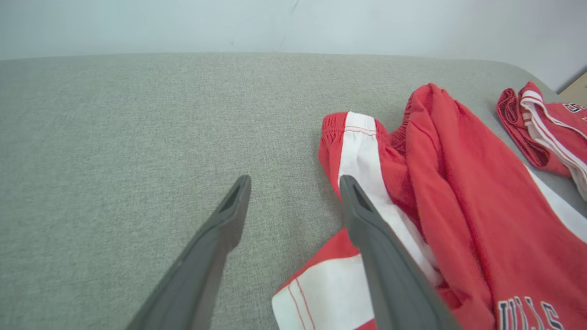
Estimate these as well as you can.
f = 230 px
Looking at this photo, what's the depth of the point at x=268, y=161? approximately 18.7 cm
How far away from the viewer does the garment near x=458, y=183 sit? approximately 14.9 cm
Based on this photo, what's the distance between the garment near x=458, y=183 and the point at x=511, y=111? approximately 21.7 cm
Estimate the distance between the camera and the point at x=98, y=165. approximately 16.5 cm
